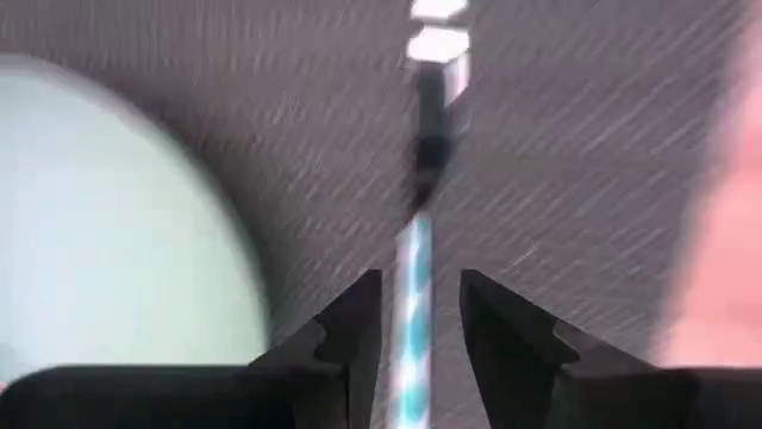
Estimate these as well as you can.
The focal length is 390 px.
distance from fingertips to the teal striped handle at pixel (416, 328) (centimeters)	7.7
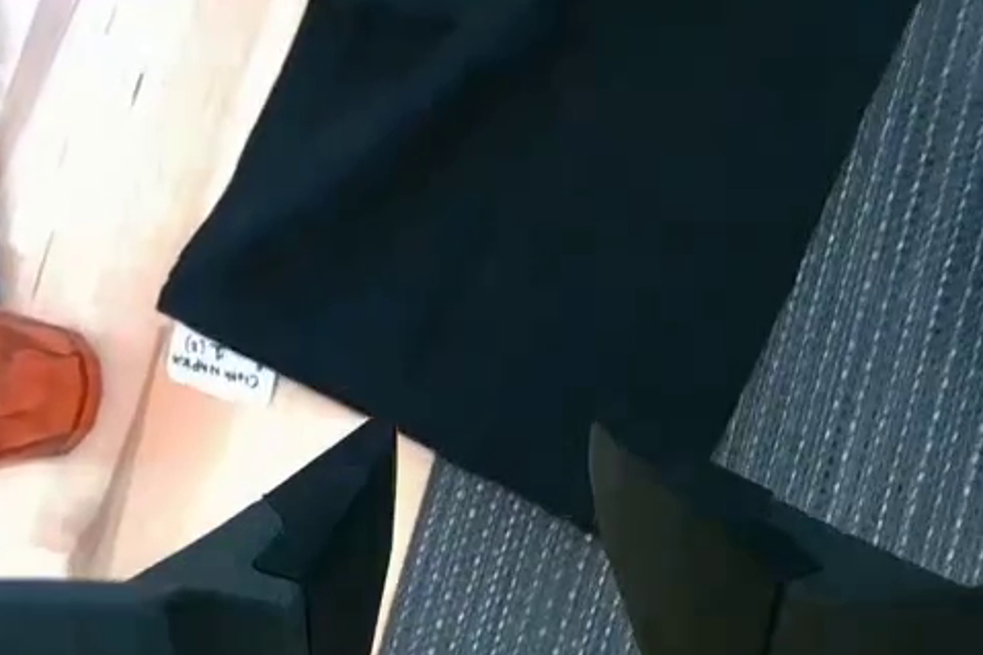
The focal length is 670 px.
distance from fingertips to the placemat at pixel (924, 370) (centimeters)	18.9
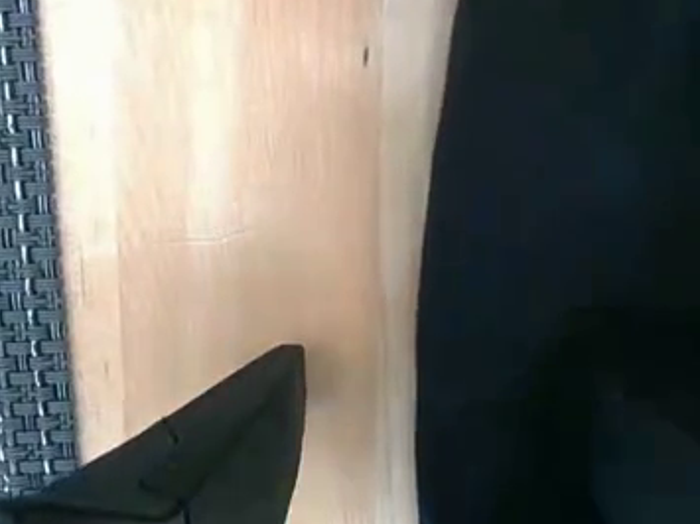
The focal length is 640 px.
distance from fingertips to the black napkin at pixel (687, 152) (centimeters)	5.4
